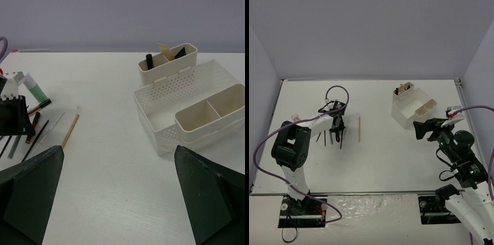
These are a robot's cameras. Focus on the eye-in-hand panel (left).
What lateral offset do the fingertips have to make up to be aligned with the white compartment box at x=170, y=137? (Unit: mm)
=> 98mm to the right
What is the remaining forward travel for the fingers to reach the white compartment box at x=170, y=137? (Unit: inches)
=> approx. 5.6in
